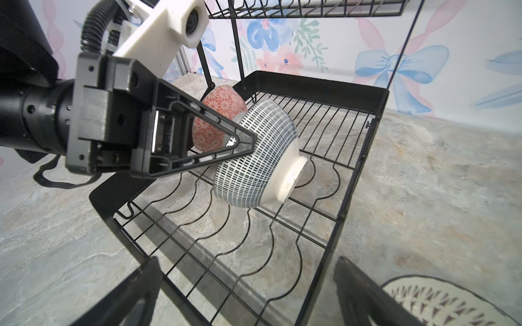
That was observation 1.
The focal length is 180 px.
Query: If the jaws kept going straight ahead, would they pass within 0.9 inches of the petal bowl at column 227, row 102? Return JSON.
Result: {"result": false}
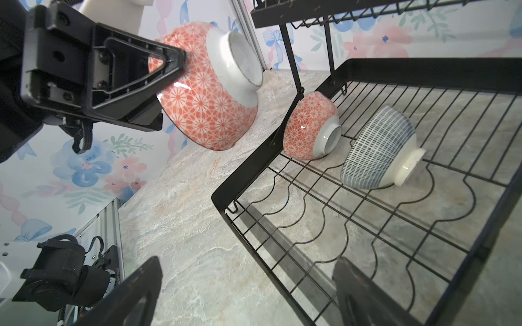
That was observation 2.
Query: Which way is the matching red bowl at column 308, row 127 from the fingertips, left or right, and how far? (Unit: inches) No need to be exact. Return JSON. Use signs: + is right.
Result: {"right_in": 3}
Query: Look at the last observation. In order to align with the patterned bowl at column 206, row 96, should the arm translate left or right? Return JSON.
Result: {"result": "left"}
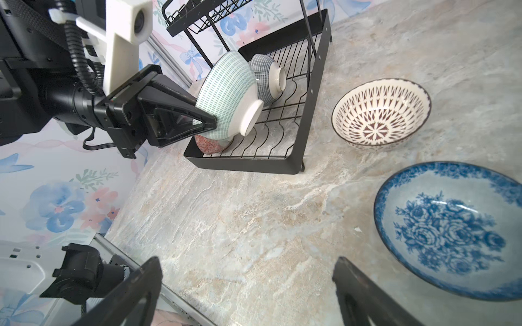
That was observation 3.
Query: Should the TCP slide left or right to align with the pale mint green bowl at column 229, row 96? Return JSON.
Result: {"result": "left"}
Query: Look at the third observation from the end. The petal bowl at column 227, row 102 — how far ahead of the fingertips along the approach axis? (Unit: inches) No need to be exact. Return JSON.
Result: {"result_in": 9}
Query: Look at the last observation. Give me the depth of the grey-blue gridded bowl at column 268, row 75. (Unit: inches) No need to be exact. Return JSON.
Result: {"result_in": 16}
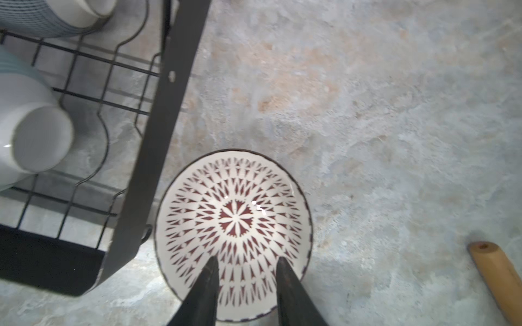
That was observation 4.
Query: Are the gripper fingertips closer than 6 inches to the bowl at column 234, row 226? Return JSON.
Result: {"result": true}
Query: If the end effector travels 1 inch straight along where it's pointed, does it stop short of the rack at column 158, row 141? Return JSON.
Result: {"result": true}
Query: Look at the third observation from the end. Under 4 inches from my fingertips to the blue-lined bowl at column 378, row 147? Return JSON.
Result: {"result": false}
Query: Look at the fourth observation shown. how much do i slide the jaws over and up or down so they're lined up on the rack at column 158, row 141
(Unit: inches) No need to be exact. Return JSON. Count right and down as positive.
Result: {"right_in": -3, "down_in": -1}
